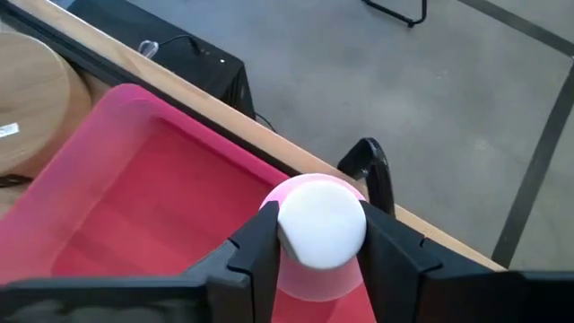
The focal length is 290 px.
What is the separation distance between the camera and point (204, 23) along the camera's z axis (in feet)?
4.220

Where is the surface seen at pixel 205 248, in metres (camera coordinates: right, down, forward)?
(-0.079, 0.079, 0.263)

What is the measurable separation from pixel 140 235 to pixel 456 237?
117.4 cm

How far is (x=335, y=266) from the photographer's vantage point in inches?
3.33

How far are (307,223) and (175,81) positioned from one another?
262 mm

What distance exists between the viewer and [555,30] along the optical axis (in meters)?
1.409

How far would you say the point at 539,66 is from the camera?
4.411ft

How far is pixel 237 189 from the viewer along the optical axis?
27.5cm

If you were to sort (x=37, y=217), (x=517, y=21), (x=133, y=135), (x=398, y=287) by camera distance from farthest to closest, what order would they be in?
(x=517, y=21) > (x=133, y=135) > (x=37, y=217) > (x=398, y=287)

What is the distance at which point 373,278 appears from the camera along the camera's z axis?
0.271 feet

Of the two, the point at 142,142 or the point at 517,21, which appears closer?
the point at 142,142

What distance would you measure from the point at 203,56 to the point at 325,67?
26.44 inches

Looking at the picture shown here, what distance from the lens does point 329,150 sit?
117.3 cm

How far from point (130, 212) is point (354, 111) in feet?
3.510

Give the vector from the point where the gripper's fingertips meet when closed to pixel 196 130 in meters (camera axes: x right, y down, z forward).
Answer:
(-0.091, -0.045, 0.133)

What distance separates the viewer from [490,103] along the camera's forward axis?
1274 mm

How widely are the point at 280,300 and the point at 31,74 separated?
0.983 ft

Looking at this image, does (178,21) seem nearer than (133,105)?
No

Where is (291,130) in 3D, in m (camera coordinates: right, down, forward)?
(-0.004, -0.127, 1.185)

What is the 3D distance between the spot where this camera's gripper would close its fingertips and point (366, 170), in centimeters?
14.4

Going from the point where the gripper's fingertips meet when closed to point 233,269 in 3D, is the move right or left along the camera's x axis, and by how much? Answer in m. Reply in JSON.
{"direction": "left", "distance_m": 0.022}

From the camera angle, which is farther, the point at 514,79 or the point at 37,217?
the point at 514,79

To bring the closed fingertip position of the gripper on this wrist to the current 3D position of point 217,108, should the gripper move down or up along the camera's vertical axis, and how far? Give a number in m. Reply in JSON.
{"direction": "up", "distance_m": 0.072}

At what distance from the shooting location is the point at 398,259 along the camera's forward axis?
0.068 metres

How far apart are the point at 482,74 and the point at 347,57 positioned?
62.4 centimetres

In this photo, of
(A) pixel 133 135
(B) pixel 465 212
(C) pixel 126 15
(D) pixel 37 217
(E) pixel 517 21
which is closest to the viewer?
(D) pixel 37 217

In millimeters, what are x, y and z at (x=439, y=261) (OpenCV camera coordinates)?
(31, 21, 61)
